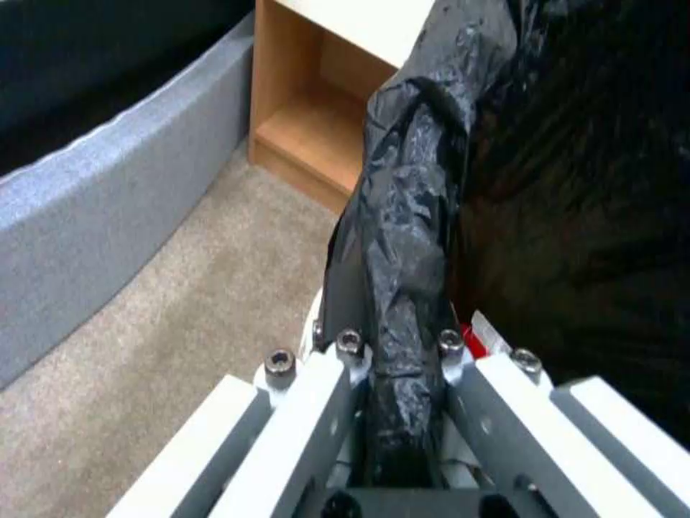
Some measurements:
- Let me know the depth of point column 55, row 419. Report lengths in cm. Reply in plain English.
- It's about 42.6 cm away.
- Distance of point column 36, row 152 from the lens (cm)? Reply in plain English.
- Maybe 40.3 cm.
- depth from camera for point column 284, row 336
Report lengths in cm. Reply in plain English.
- Depth: 58.0 cm.
- How far does point column 70, row 170 lie from the point of view of this shot (cm)? Reply in plain English.
- Estimated at 41.1 cm.
